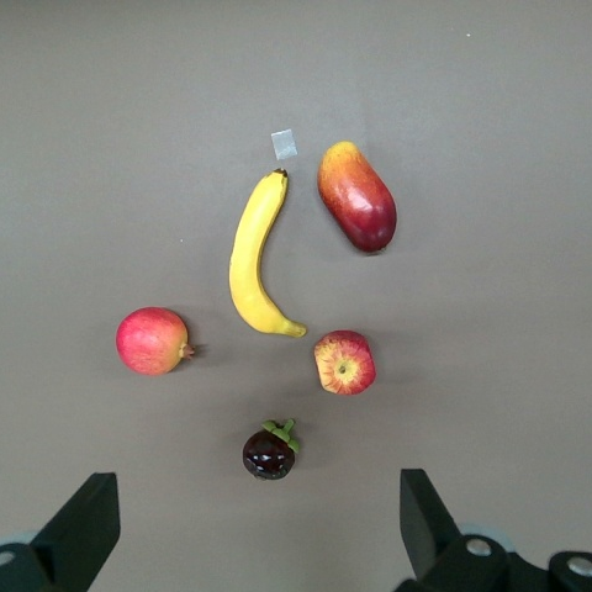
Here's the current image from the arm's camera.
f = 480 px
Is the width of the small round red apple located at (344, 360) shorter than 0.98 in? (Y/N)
N.
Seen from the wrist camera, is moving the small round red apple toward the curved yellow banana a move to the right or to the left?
left
